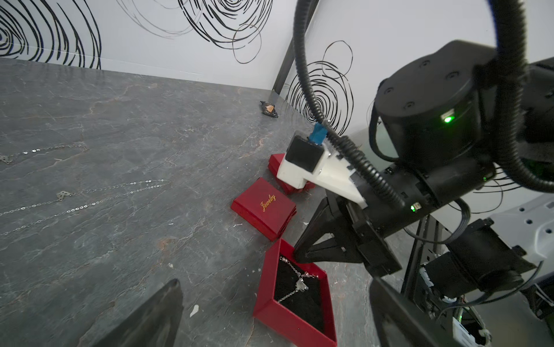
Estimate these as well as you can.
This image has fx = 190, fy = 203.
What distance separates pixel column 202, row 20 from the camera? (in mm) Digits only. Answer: 542
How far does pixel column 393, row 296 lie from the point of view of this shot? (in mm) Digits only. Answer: 77
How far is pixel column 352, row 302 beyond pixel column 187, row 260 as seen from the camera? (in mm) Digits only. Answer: 54
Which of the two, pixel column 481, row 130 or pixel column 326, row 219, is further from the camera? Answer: pixel column 326, row 219
